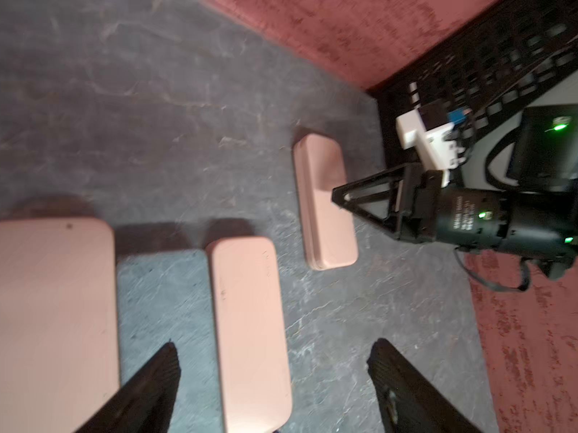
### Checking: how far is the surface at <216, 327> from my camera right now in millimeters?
201

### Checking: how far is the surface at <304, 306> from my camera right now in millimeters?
299

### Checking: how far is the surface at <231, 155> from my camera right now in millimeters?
276

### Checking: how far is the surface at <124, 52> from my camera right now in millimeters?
226

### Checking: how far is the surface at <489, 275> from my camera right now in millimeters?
630

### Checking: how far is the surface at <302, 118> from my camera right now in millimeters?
363

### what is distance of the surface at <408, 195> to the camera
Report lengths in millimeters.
236

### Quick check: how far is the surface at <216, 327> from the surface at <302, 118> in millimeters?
287

